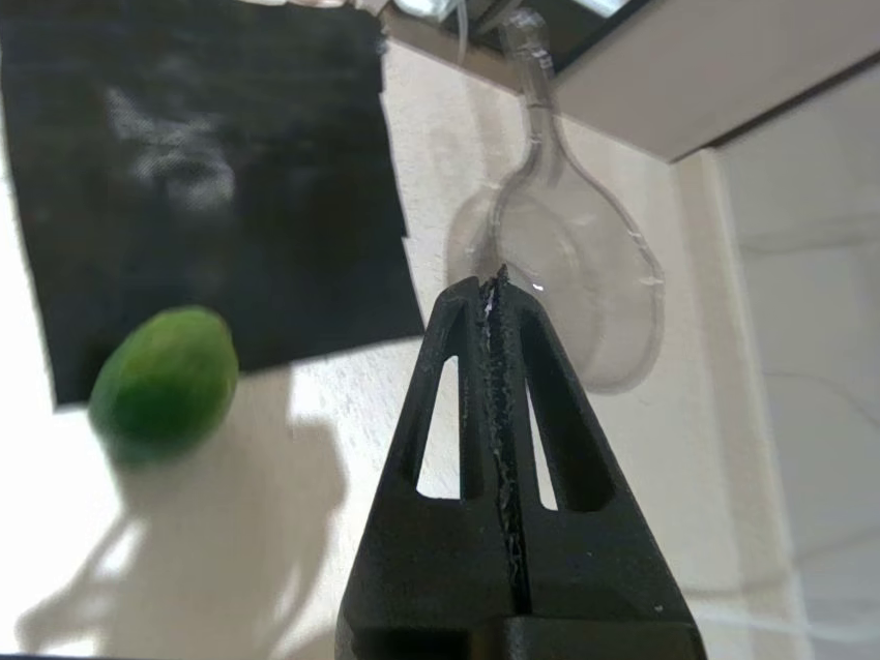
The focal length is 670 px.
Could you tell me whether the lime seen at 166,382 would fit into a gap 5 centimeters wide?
No.
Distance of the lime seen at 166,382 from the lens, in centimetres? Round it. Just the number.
32
